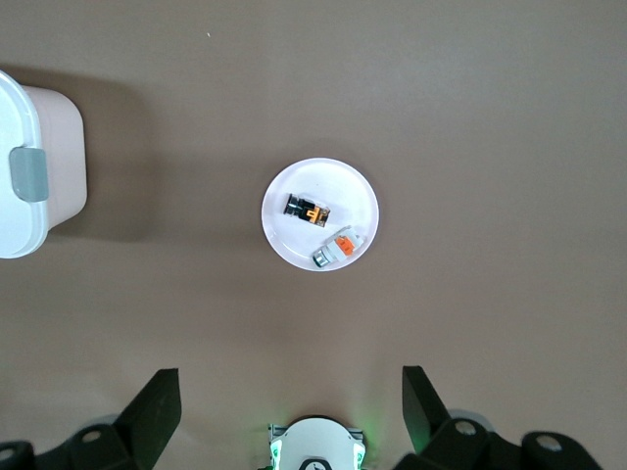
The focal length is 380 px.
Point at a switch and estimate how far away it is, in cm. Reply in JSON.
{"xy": [306, 210], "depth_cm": 57.9}
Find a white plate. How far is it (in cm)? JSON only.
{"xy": [296, 237], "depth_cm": 62.3}
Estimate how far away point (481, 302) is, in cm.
65.2
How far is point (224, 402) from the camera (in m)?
0.74
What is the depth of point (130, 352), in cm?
71.6
